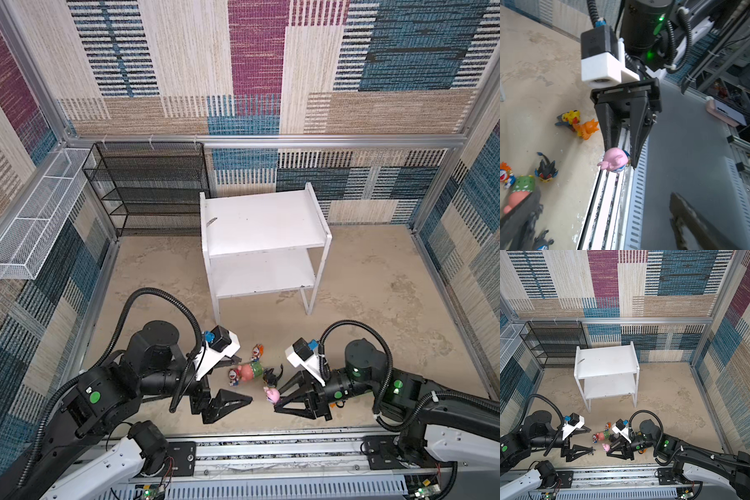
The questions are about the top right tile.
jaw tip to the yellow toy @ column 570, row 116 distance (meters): 0.323
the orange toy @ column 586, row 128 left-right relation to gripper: left
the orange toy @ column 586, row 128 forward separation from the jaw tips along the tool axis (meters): 0.288
